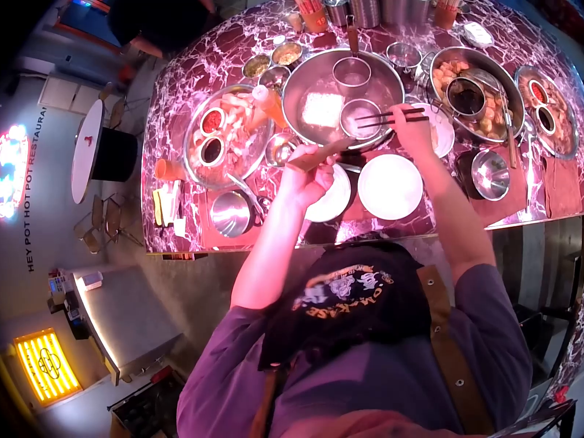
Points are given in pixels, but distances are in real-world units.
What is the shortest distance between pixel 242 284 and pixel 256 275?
0.126ft

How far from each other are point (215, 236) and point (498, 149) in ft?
3.44

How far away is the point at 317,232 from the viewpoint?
2.250 ft

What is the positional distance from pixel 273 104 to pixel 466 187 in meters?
0.62

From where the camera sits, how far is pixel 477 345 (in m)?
0.15

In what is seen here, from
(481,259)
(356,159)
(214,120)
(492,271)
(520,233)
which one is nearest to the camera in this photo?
(492,271)

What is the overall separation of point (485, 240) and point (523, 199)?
0.49m

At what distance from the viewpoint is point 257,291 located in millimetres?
391

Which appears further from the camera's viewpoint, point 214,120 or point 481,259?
point 214,120

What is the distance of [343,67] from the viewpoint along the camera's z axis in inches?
24.75

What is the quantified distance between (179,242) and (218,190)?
12.52 inches

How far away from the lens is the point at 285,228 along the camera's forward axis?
398 mm

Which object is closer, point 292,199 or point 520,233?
point 292,199

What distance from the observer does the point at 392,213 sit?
54.4cm

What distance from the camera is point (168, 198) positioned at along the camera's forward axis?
0.85 metres

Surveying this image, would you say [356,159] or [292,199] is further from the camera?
[356,159]

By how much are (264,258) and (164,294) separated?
2.31 metres

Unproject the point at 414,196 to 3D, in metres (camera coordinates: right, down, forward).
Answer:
(0.321, -0.061, 0.525)

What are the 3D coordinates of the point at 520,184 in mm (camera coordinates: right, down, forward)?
(759, -123, 445)

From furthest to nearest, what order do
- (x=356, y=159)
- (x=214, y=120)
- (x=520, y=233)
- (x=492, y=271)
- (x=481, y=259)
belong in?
(x=520, y=233), (x=214, y=120), (x=356, y=159), (x=481, y=259), (x=492, y=271)

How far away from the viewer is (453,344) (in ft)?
0.54

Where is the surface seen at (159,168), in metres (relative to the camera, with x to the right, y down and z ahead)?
(-0.551, -0.209, 0.791)

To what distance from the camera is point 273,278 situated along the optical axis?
395mm
